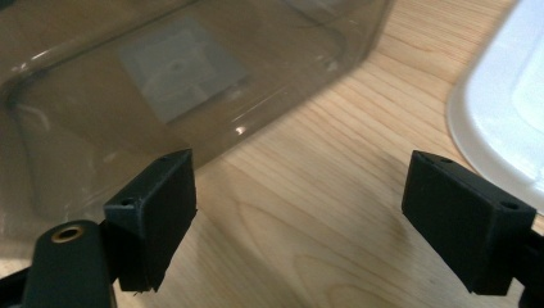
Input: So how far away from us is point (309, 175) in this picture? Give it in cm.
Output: 11.8
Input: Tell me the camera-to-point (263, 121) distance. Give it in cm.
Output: 13.4
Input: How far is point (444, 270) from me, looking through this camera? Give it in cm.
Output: 9.6
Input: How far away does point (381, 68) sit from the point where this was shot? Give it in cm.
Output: 14.5
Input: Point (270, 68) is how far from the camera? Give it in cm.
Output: 15.0
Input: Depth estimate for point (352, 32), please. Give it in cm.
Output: 16.1
